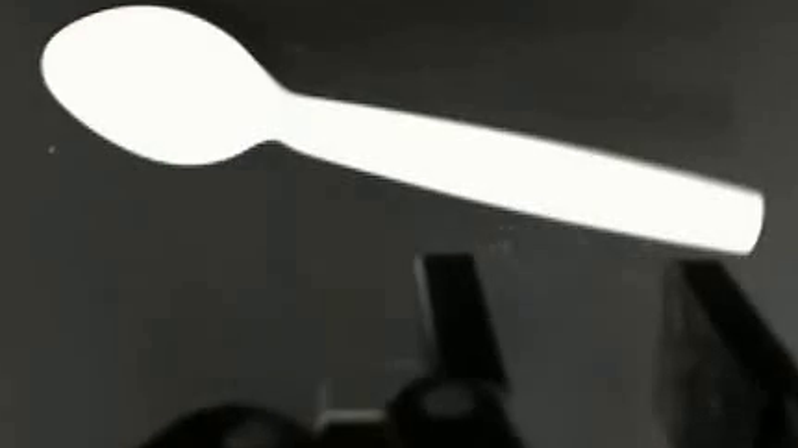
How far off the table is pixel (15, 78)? approximately 0 mm
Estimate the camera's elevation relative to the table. approximately 229 mm
